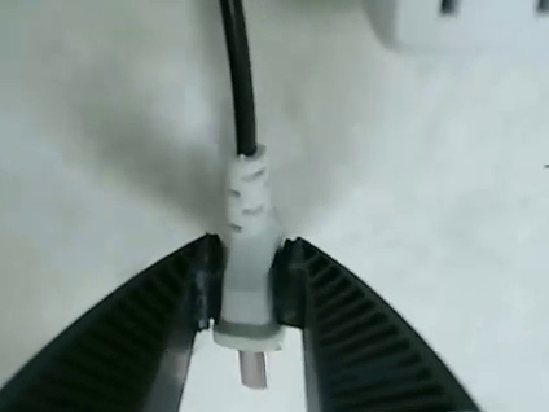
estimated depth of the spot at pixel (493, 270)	0.133 metres
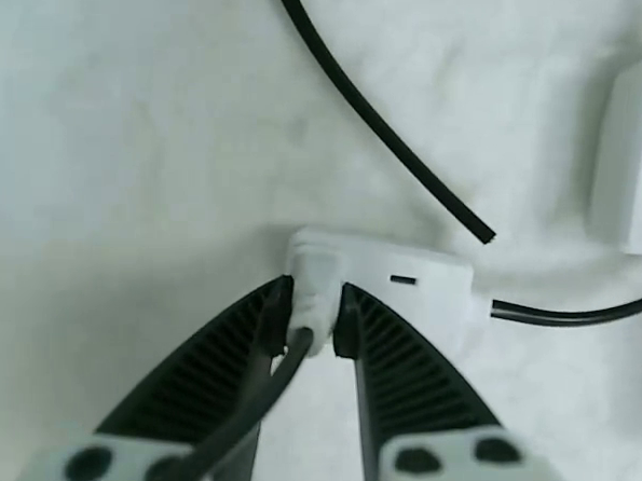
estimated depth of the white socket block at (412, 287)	0.135 metres
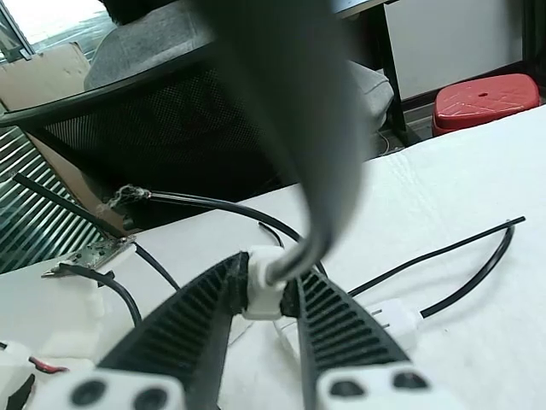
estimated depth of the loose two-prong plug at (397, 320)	0.241 metres
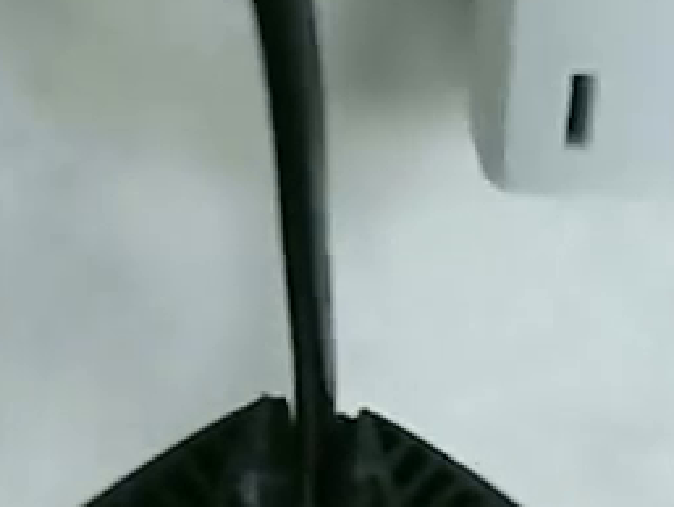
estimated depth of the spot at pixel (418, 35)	0.133 metres
